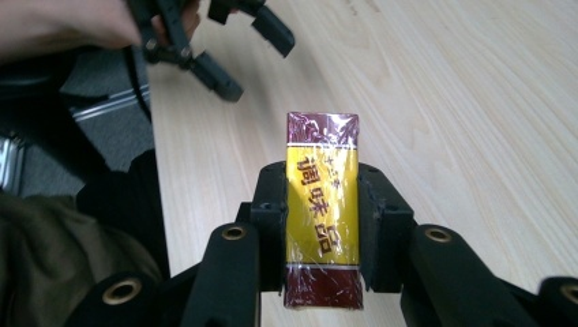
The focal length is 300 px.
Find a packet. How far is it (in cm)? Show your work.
Pixel: (322, 241)
Edges: (323, 305), (326, 113)
Size in the image = √((326 − 323)² + (305 − 113)²) = 192 px
Actual size ≈ 5.9 cm
Distance from the camera = focal length × actual size / size in the image = 300 × 5.9 / 192 = 9.2 cm
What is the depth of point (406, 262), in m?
0.073
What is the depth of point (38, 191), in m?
1.069
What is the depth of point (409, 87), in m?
0.302
